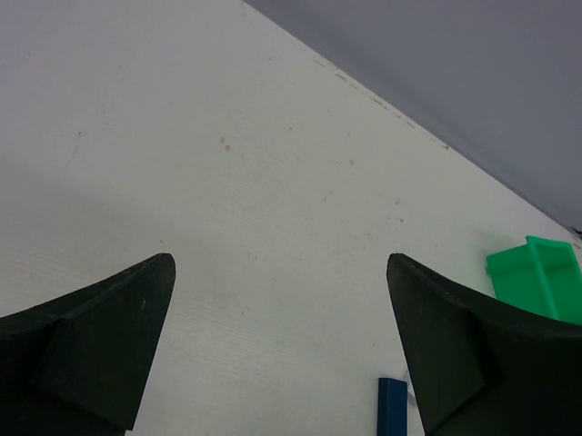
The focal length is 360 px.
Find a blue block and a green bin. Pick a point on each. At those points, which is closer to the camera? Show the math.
Blue block: pixel (393, 391), depth ≈ 37.9 cm
Green bin: pixel (536, 277), depth ≈ 50.6 cm
Depths: 37.9 < 50.6
Answer: blue block
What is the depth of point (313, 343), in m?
0.366
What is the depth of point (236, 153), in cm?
40.6
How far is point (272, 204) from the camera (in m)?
0.404
